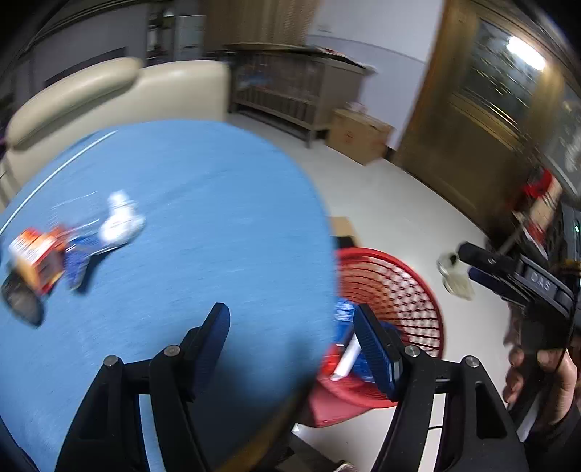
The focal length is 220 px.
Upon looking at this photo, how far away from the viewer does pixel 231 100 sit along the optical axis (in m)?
2.144

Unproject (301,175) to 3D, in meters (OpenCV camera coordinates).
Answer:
(0.020, -0.128, 0.374)

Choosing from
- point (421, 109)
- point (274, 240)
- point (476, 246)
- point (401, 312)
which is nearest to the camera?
point (476, 246)

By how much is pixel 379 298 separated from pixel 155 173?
46.7 centimetres

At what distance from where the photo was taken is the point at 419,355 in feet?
0.220

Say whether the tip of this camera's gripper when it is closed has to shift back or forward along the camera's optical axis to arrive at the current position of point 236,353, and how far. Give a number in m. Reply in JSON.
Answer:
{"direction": "forward", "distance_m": 0.047}

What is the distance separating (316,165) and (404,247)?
36.20 inches

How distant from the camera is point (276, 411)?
151 millimetres

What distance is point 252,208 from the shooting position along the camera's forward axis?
0.299 metres

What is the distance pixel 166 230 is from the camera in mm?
252

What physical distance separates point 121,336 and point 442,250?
166.6 cm

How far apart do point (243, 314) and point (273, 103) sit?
220.7 centimetres

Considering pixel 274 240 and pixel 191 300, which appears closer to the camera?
pixel 191 300

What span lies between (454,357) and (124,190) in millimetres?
1377

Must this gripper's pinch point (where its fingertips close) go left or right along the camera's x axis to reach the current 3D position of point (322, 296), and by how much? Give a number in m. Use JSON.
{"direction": "right", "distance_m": 0.035}

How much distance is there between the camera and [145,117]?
0.545 metres

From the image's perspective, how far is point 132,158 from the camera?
13.96 inches

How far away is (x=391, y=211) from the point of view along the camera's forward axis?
1.452 m

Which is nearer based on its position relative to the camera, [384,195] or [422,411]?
[422,411]

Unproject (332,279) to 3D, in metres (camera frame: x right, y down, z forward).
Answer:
(0.048, 0.034, 0.246)

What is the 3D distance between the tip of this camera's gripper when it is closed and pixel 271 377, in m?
0.086

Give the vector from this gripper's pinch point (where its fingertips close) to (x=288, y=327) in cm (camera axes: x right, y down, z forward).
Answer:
(-0.1, 3.9, 7.1)

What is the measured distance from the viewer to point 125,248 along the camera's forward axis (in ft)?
0.729

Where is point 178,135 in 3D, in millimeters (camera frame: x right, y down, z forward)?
(-269, -275, 440)

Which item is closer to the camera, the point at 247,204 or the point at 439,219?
the point at 247,204

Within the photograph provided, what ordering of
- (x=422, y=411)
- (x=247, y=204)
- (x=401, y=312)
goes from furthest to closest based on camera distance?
(x=401, y=312), (x=247, y=204), (x=422, y=411)

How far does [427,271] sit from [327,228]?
1156 millimetres
